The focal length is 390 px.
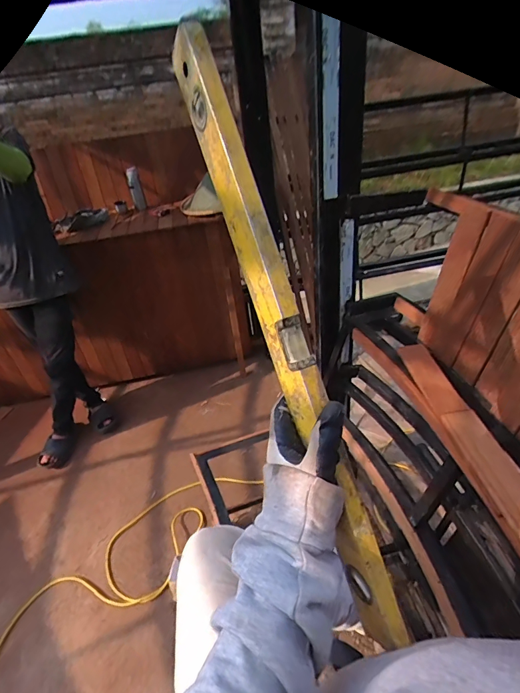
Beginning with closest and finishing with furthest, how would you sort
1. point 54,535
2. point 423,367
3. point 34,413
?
point 423,367 → point 54,535 → point 34,413

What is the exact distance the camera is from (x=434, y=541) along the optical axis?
950mm

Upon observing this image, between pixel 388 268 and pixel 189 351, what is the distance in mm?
1289

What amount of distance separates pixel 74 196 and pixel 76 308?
609mm

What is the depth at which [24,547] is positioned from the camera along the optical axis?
150.6 centimetres

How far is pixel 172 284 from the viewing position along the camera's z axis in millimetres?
1860

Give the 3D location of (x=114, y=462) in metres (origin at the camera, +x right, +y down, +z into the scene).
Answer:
(-0.654, 0.520, 1.749)

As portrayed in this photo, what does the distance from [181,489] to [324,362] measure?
80.4 centimetres

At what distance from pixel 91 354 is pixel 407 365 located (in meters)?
1.66

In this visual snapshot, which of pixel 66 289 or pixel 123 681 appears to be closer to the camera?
pixel 123 681

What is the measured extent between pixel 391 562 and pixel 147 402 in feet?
5.00

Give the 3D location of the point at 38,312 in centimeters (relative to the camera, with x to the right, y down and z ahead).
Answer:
(-90.5, -13.8, 159.8)

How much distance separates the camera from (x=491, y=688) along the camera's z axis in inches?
6.64

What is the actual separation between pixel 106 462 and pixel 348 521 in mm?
1626

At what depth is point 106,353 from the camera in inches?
80.60

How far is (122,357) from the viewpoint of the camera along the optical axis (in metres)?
2.08

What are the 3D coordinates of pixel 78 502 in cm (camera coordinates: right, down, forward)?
(-75.7, 64.9, 162.5)

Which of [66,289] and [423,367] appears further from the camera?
[66,289]

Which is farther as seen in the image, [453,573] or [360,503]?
[453,573]

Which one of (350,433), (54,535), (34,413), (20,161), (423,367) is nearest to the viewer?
(423,367)

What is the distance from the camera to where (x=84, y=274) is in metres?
1.83

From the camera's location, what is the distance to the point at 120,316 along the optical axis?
195.4 cm

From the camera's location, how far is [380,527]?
3.931ft
